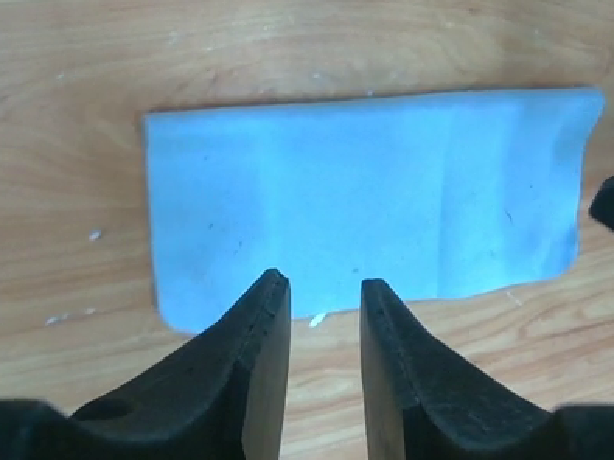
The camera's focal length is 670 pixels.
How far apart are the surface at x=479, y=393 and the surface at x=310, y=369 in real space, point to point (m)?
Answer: roughly 0.133 metres
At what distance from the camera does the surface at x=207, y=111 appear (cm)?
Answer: roughly 17.5 centimetres
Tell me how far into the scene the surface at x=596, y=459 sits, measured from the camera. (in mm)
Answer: roughly 32 millimetres
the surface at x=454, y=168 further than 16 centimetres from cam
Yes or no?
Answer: yes
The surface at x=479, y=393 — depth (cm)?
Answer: roughly 8.3 centimetres
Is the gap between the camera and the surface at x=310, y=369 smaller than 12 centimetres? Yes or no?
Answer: no
